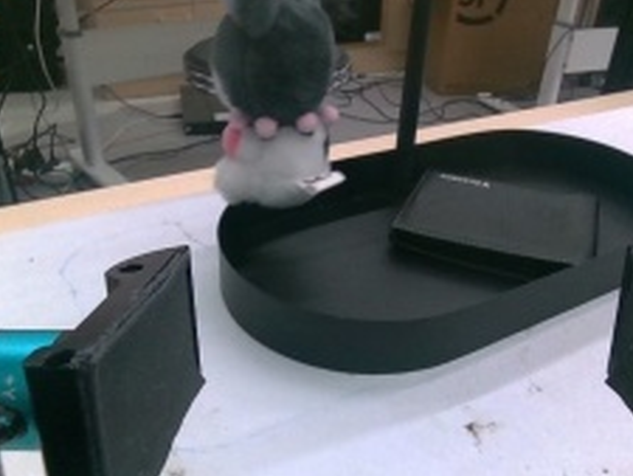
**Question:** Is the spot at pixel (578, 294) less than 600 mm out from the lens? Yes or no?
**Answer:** Yes.

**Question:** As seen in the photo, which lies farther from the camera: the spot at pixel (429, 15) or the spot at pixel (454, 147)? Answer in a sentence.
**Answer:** Depth comparison of the spot at pixel (429, 15) and the spot at pixel (454, 147): the farther is the spot at pixel (454, 147).

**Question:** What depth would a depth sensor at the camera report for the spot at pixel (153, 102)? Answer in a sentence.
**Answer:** Relative to the camera, the spot at pixel (153, 102) sits at a depth of 2424 mm.

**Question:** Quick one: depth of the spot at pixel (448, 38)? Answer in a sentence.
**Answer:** The spot at pixel (448, 38) has a depth from the camera of 2403 mm.

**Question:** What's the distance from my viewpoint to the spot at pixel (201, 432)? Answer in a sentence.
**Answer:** Looking through the camera, the spot at pixel (201, 432) is about 237 mm away.

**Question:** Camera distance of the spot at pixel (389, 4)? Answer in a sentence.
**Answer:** The spot at pixel (389, 4) appears at a camera distance of 2756 mm.

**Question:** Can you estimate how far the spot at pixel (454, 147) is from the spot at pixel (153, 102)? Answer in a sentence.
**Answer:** Between the spot at pixel (153, 102) and the spot at pixel (454, 147), the distance is 2166 mm.

